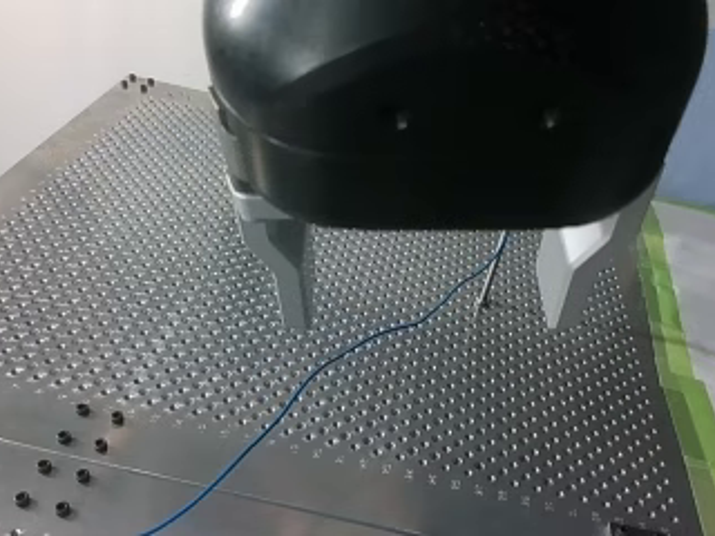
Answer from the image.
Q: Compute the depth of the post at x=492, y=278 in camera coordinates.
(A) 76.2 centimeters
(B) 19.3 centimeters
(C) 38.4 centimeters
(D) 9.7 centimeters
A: A
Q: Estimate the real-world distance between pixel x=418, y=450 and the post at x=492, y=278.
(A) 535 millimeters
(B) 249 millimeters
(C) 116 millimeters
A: B
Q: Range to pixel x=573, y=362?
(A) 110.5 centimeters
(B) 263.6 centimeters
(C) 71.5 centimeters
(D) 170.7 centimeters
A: C
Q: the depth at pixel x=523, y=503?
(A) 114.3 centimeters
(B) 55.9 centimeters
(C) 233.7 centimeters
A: B
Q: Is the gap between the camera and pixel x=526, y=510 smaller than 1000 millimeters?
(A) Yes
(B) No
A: A
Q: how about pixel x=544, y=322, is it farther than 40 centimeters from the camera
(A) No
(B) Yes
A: B
